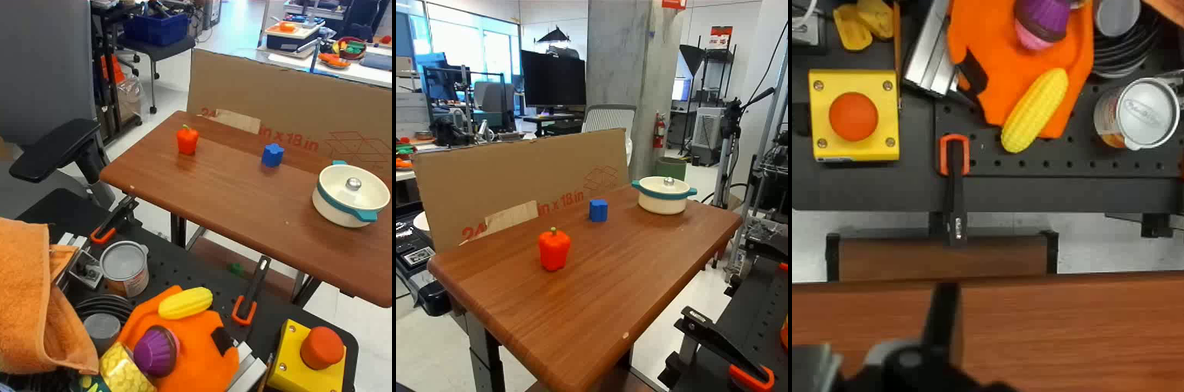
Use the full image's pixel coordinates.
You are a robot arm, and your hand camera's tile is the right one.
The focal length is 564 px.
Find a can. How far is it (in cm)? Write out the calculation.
Location: (1140, 111)
Opposite edges: (1093, 119), (1181, 109)
Size in the image = sqrt((1181 - 1093)^2 + (119 - 109)^2) = 89 px
Physical size: about 8.5 cm
Depth = focal length * physical size / size in the image = 564 * 8.5 / 89 = 53.9 cm
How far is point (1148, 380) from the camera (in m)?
0.658
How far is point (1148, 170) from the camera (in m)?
0.612
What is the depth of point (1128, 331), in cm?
64.2
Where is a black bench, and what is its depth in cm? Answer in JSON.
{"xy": [1061, 190], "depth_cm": 59.8}
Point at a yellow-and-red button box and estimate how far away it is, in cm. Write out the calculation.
Location: (856, 117)
Opposite edges: (852, 70), (855, 160)
Size in the image = sqrt((855 - 852)^2 + (160 - 70)^2) = 90 px
Physical size: about 8.0 cm
Depth = focal length * physical size / size in the image = 564 * 8.0 / 90 = 50.1 cm
